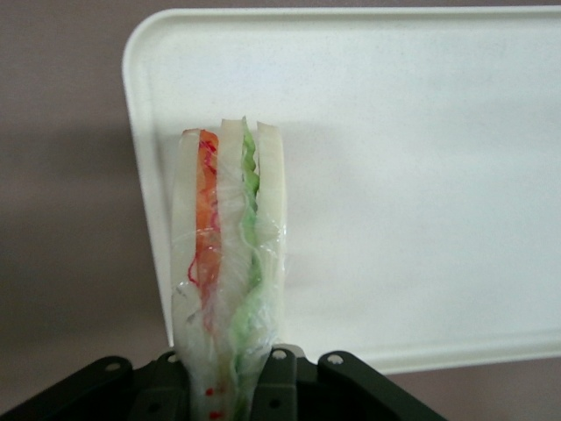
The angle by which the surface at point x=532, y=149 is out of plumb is 89 degrees.
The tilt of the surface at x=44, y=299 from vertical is 90 degrees.
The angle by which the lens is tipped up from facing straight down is 19 degrees.
